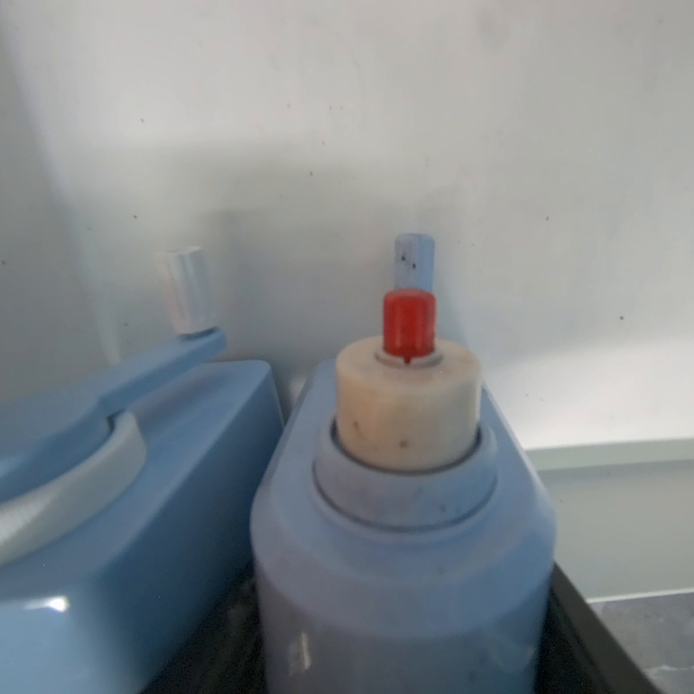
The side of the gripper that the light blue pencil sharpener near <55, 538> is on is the left.
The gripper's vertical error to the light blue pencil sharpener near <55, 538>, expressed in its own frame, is 36 mm up.
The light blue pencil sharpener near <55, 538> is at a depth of 60 mm.
